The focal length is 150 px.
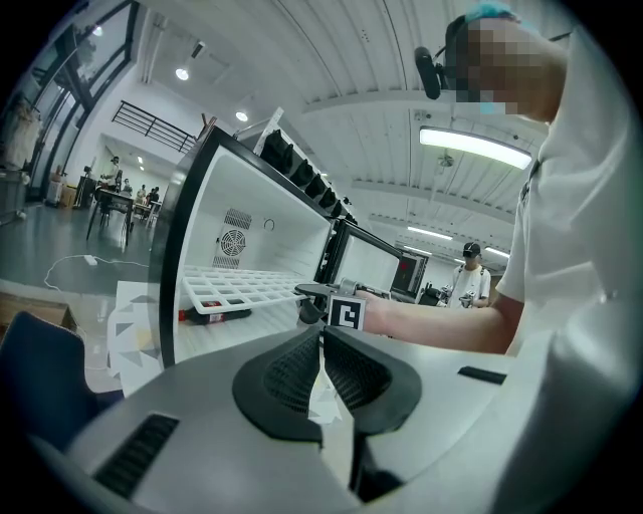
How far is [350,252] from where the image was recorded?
495mm

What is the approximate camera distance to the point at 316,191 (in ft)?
4.565

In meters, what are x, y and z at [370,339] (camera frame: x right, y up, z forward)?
(0.030, -0.051, 0.084)

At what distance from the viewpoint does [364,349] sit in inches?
2.86

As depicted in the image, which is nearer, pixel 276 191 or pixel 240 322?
pixel 276 191

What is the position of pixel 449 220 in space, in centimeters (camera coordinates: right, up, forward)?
(334.3, 93.6, 322.8)

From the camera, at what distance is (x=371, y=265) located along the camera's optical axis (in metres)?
0.568

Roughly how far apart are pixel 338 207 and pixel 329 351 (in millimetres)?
1904

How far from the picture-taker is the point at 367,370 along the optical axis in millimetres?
66

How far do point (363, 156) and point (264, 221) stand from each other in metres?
2.640

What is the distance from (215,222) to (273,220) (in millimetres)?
214

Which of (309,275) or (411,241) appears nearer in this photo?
(309,275)

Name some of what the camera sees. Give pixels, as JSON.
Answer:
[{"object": "shelf", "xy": [236, 286]}]

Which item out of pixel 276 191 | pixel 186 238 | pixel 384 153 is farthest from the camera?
pixel 384 153

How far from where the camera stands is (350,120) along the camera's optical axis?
1.637 metres

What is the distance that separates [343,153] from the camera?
2422mm

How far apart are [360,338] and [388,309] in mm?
143

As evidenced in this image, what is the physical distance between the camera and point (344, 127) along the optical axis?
1.802 meters
